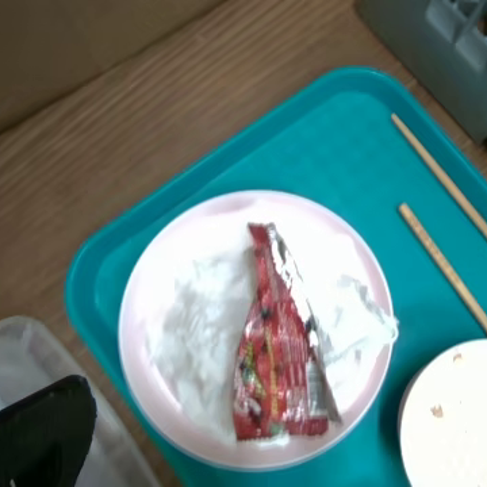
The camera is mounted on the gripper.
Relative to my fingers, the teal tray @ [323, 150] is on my right.
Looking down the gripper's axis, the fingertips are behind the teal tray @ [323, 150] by 28 centimeters.
